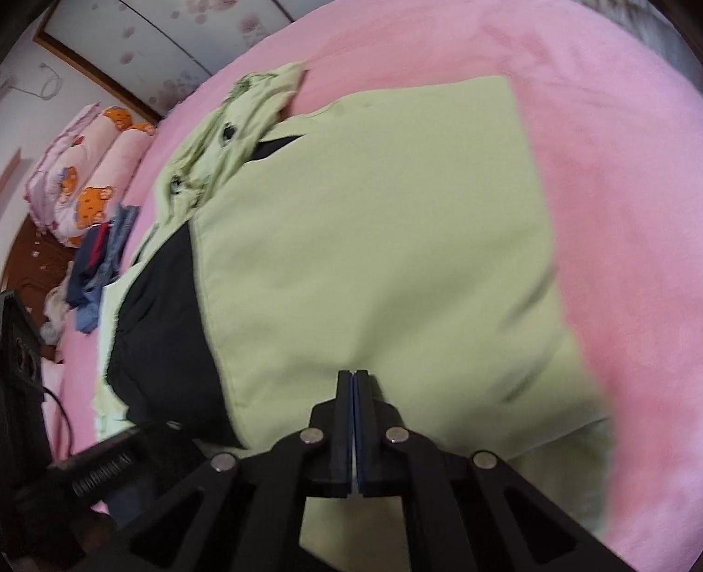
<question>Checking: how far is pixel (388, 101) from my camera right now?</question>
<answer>17.0 cm</answer>
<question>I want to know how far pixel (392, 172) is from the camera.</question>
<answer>14.7 cm</answer>
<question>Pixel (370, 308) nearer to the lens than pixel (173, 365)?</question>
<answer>yep</answer>
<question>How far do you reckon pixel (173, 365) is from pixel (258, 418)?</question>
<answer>11.2 cm</answer>
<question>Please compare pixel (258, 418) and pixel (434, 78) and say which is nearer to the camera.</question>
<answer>pixel (258, 418)</answer>
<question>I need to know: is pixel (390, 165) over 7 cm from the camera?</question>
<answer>yep</answer>
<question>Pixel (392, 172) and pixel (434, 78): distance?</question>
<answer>13.0 cm</answer>
